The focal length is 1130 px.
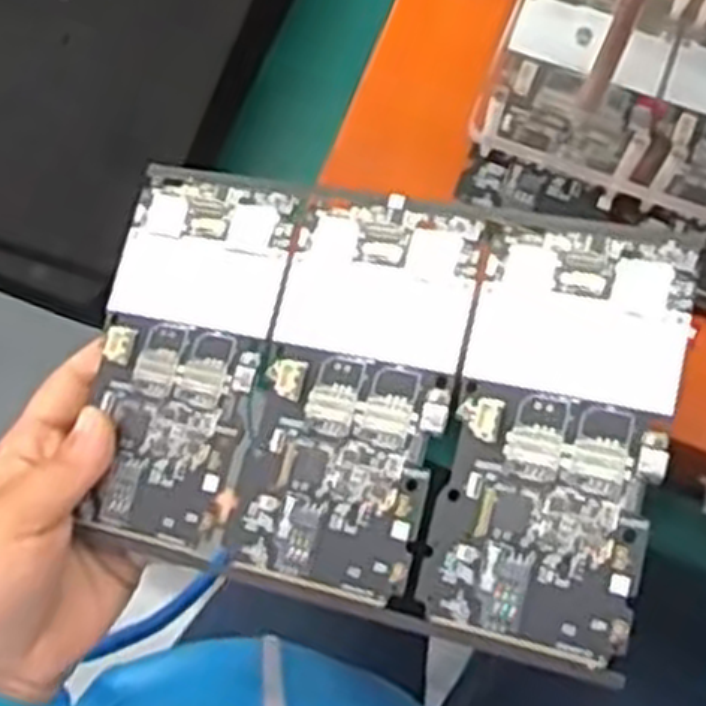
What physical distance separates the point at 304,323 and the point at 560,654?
0.137m

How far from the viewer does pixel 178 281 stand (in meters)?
0.416

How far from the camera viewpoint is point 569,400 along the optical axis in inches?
14.24

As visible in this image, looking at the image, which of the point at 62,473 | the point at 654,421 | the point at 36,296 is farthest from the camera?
the point at 36,296

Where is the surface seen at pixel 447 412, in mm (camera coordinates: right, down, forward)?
(31, 19, 373)

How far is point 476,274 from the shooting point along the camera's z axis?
1.246 feet

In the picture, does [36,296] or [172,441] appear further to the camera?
[36,296]

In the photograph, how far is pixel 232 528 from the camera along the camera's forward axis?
1.275 ft

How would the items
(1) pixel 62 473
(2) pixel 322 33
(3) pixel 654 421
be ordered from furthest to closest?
1. (2) pixel 322 33
2. (1) pixel 62 473
3. (3) pixel 654 421

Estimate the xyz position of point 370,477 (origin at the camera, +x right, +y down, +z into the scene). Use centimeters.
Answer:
(0.6, 4.1, 37.6)

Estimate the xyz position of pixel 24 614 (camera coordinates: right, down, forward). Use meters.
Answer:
(-0.114, 0.090, 0.393)

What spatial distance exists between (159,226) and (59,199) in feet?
0.264

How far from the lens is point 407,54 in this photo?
1.660 feet

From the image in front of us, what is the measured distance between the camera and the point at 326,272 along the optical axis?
397 mm

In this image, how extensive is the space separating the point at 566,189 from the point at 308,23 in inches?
7.63

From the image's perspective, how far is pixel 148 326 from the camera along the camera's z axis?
0.416 metres

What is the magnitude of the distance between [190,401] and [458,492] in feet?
0.338

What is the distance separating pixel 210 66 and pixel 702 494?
0.285m

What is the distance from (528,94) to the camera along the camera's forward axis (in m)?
0.479

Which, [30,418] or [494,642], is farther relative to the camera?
[30,418]

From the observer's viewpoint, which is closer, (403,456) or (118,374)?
(403,456)

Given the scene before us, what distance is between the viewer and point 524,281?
0.374 meters

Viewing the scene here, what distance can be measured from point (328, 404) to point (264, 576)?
0.201 ft
